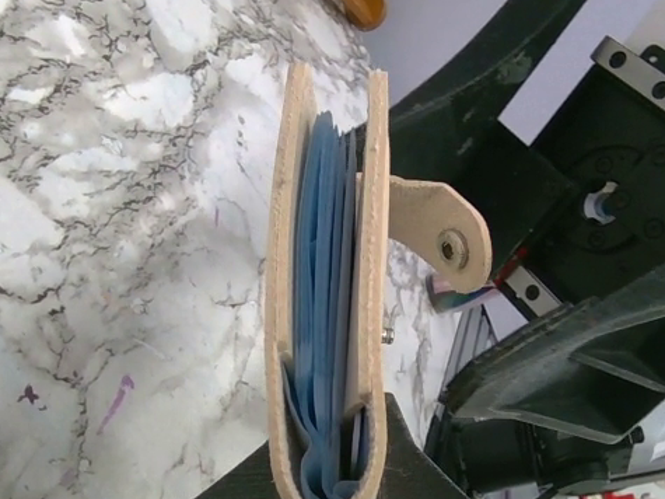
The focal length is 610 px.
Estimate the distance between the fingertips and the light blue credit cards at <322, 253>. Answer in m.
0.069 m
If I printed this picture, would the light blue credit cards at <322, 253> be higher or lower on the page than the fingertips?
higher
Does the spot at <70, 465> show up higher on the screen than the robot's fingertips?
no
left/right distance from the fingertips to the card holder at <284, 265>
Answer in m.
left 0.005 m
